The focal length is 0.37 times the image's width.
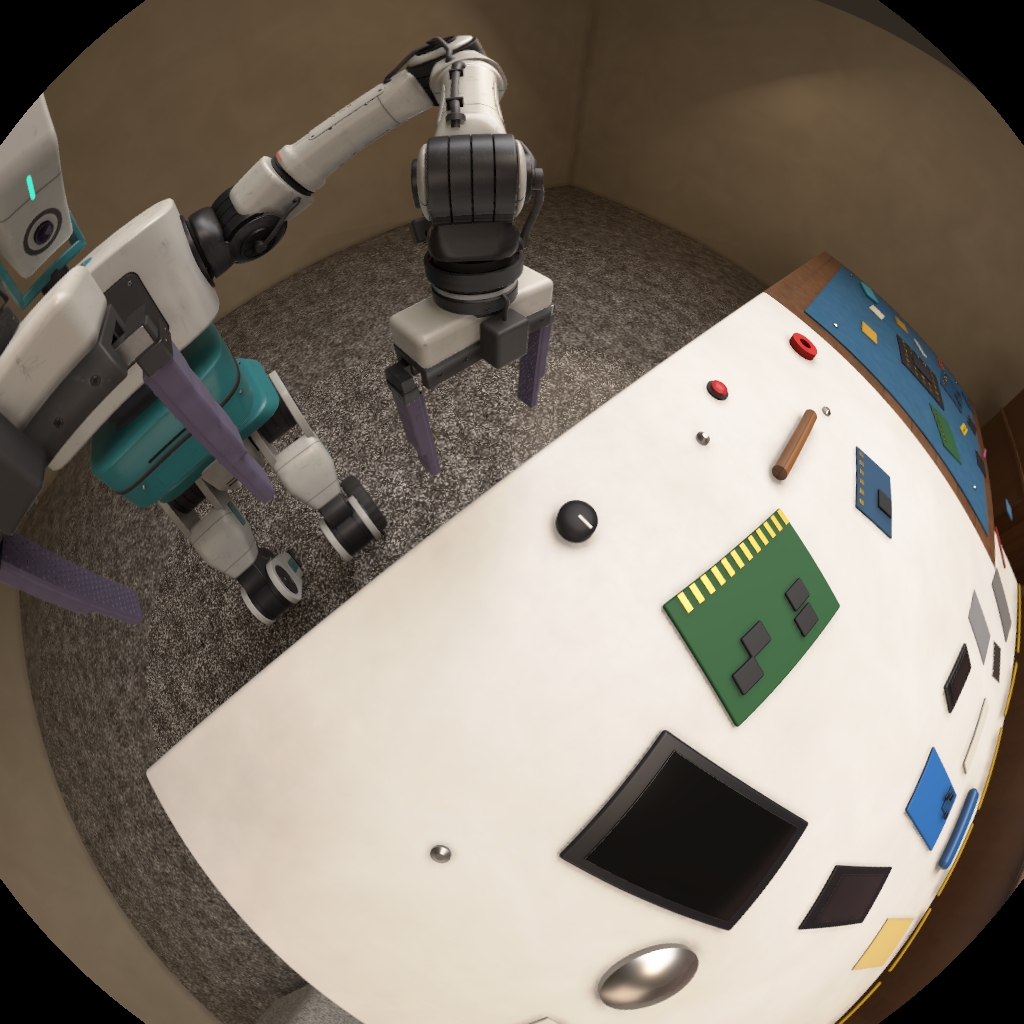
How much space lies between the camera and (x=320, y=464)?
73.2 centimetres

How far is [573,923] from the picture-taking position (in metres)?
0.262

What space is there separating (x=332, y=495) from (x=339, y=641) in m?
0.452

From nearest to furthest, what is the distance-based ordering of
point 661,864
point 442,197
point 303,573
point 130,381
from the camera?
point 442,197 → point 130,381 → point 661,864 → point 303,573

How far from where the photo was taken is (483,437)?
142.9 cm

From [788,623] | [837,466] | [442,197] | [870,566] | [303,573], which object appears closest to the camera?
[442,197]

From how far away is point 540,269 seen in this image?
6.523 ft

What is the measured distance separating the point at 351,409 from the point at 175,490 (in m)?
1.034

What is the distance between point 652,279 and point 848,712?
250.8 centimetres

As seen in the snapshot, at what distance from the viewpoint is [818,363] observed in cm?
69.8

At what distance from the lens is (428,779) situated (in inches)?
13.65

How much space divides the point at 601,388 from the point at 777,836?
1.613 metres

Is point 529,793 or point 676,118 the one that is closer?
point 529,793

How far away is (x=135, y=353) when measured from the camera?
8.5 cm

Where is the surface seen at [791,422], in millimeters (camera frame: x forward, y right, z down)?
(594, 552, -177)

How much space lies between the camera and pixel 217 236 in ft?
0.842

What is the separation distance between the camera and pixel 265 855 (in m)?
0.270

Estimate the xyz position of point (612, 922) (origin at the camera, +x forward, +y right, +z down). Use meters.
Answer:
(0.260, 0.126, 0.513)

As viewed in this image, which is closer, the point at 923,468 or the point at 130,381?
the point at 130,381

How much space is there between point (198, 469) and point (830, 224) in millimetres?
3606

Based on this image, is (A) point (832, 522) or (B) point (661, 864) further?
(A) point (832, 522)

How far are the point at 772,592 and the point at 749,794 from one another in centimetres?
28.4

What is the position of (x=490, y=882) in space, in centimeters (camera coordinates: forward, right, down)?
(29.1, -2.5, 43.1)
